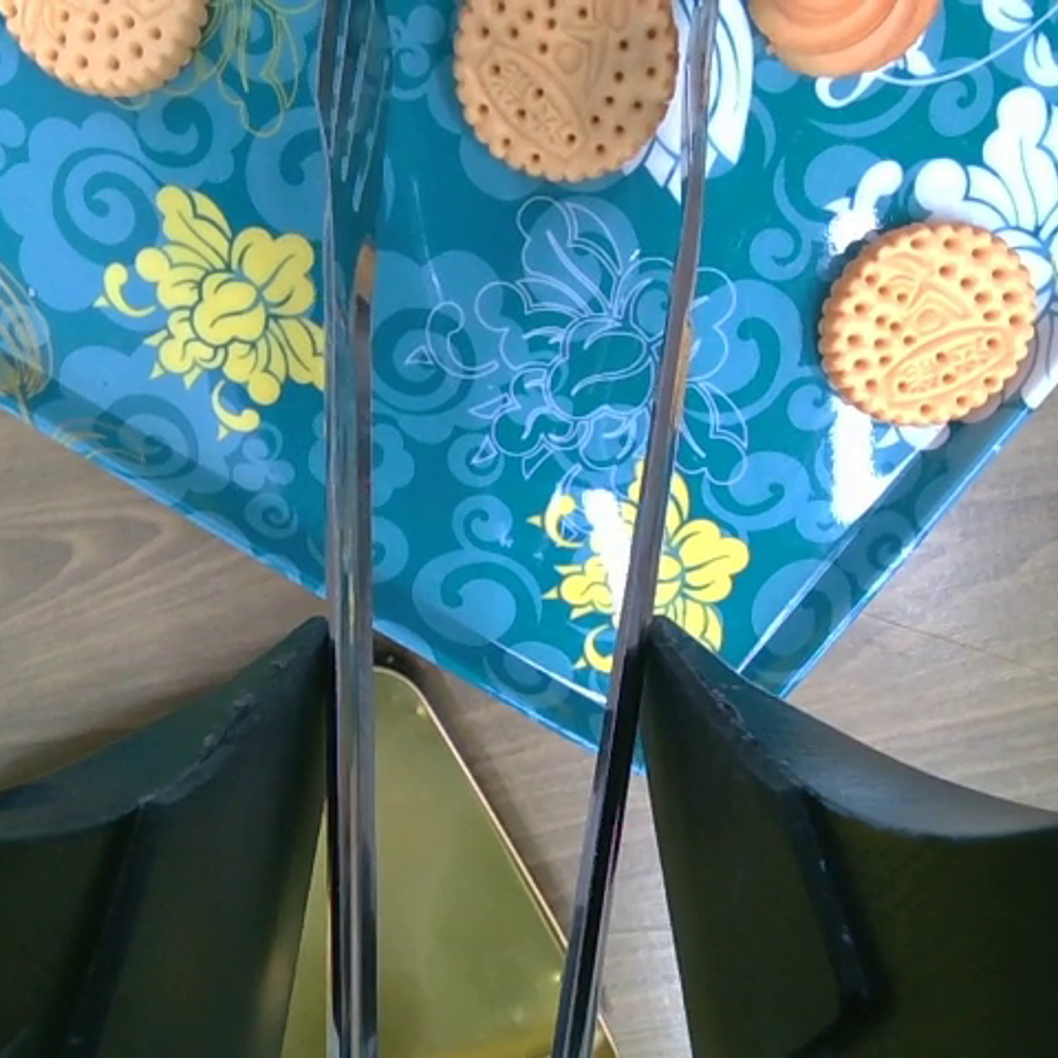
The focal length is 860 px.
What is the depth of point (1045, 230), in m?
0.200
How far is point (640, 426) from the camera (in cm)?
22.0
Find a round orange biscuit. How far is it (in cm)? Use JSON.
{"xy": [104, 45], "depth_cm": 18.7}
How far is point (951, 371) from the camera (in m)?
0.201
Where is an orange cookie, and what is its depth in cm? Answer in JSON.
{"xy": [926, 318], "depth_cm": 19.7}
